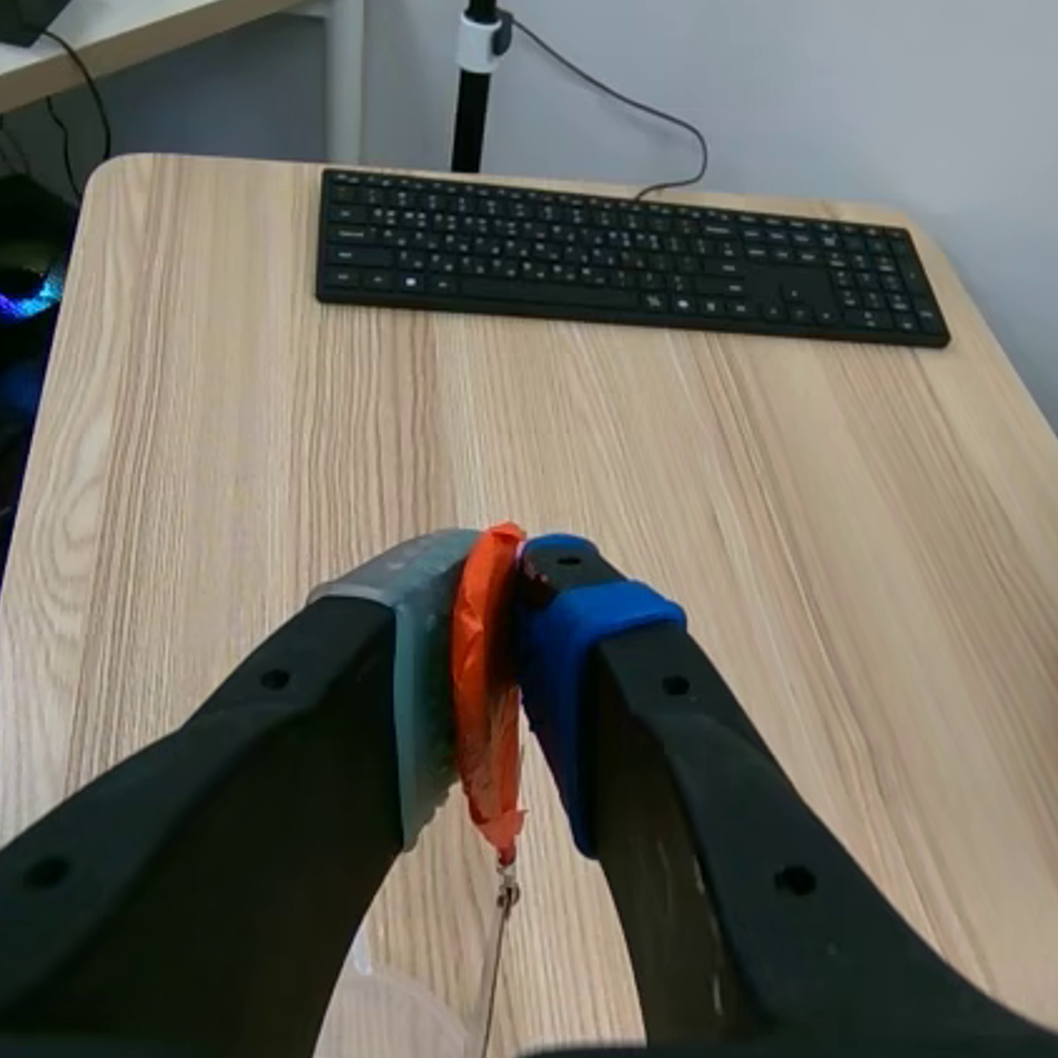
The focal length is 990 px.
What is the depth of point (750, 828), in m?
0.071
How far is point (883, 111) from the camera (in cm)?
71.9
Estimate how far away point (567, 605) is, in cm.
10.4
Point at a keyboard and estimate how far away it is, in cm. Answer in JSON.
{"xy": [623, 254], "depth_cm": 63.3}
